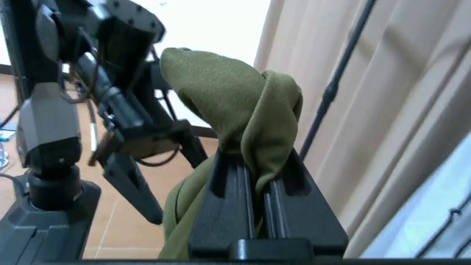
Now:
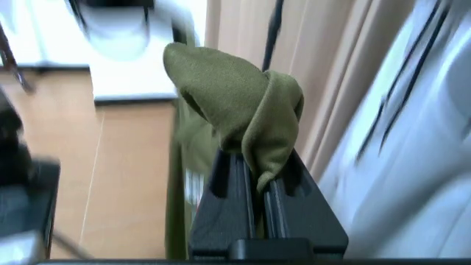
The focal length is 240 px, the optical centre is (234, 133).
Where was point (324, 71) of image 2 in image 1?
[376, 149]
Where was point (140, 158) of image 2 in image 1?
[166, 186]
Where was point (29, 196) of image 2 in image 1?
[69, 223]
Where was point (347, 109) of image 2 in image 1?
[398, 195]
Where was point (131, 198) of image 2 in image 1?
[149, 227]
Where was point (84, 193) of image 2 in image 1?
[107, 210]
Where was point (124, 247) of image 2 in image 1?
out of view
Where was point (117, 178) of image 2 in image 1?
hidden
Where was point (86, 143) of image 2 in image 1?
hidden
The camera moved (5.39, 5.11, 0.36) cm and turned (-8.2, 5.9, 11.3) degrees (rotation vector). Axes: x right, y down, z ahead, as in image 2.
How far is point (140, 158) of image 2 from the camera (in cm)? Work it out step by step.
In image 1: (166, 186)
Lens distortion: small
Corrected for the turn = (166, 186) rotated by (8.2, -5.9, -11.3) degrees = (149, 167)
Parallax in x = 149 - 140 = 9 px, too small to triangulate
Depth ≈ 133.5 cm
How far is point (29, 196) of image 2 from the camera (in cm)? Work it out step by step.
In image 1: (69, 223)
Lens distortion: small
Corrected for the turn = (69, 223) rotated by (8.2, -5.9, -11.3) degrees = (59, 224)
Parallax in x = 59 - 29 = 30 px
Pixels from centre = 59 - 234 = -175 px
Depth = (focal length * move right - pixels from centre * move ahead) / parallax = (240 * 5.39 - (-175) * 0.36) / 30 = (1293.6 - (-63)) / 30 = 1356.6 / 30 = 45.2 cm
